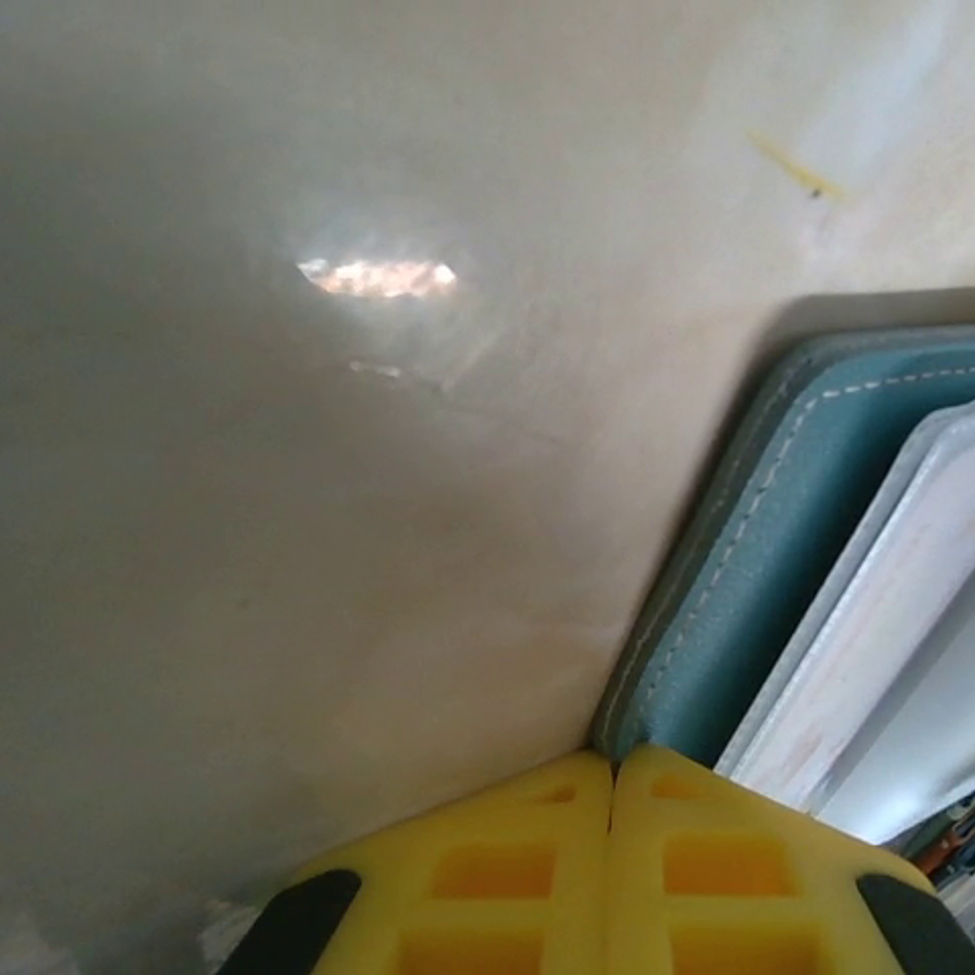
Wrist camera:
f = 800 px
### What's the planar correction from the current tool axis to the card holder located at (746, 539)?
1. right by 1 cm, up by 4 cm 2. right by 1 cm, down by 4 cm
1

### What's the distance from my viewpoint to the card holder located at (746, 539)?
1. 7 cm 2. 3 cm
1

